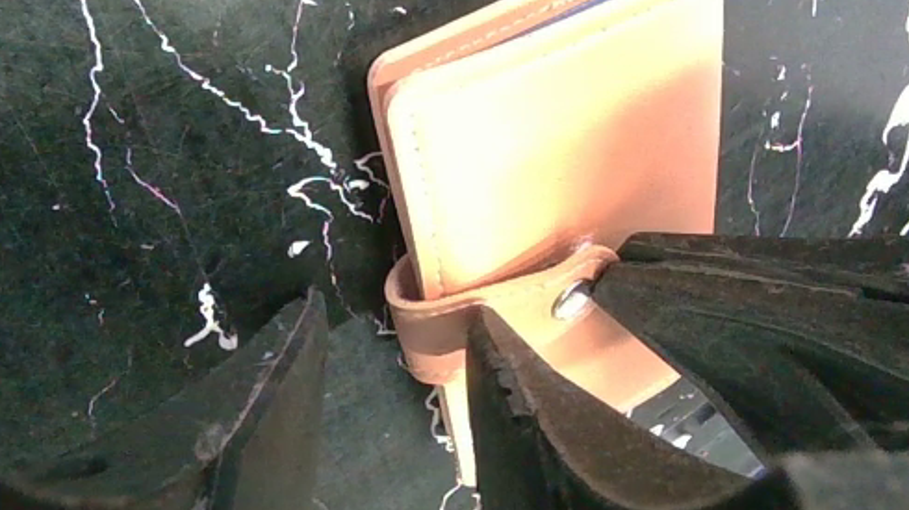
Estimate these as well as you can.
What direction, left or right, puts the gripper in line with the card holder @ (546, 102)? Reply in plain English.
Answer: Relative to the gripper, the card holder @ (546, 102) is on the right.
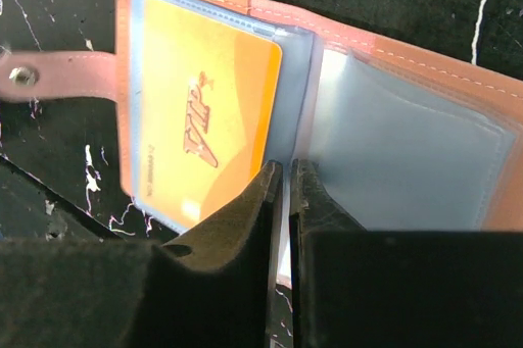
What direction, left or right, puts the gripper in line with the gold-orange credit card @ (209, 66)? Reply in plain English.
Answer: Relative to the gripper, the gold-orange credit card @ (209, 66) is on the left.
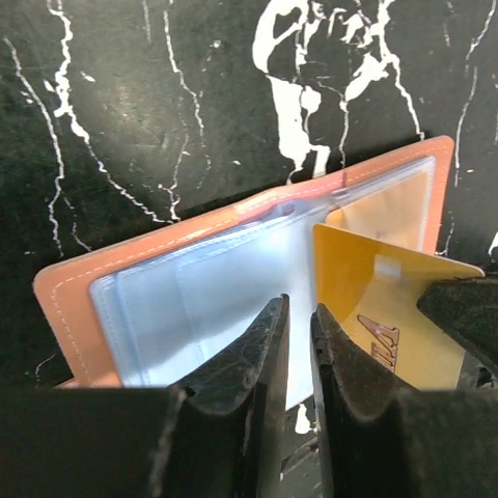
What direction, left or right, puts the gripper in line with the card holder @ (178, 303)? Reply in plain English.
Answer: Relative to the gripper, the card holder @ (178, 303) is on the left.
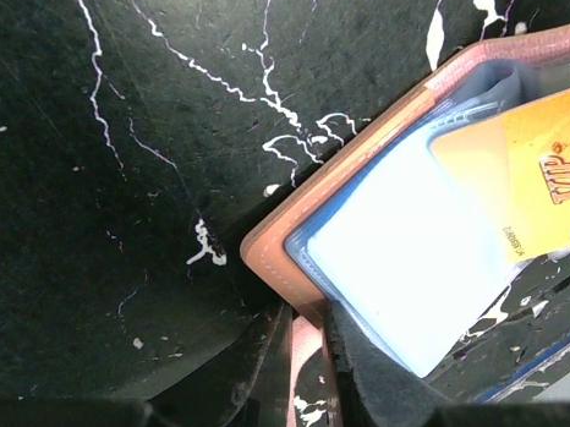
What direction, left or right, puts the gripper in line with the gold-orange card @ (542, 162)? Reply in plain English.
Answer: Relative to the gripper, the gold-orange card @ (542, 162) is on the right.
